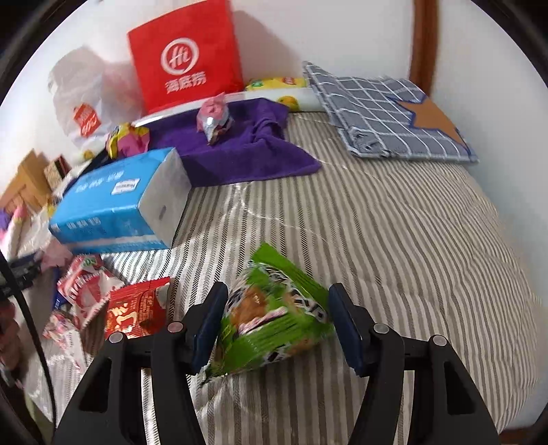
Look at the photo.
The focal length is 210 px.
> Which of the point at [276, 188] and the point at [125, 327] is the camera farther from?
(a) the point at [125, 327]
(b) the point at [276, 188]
b
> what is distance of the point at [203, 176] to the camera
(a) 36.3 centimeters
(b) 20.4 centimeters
b
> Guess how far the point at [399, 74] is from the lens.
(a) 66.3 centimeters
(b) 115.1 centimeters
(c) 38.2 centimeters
c
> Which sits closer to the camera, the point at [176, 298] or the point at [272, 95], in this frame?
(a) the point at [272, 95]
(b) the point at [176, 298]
b
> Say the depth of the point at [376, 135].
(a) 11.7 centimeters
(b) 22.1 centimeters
b
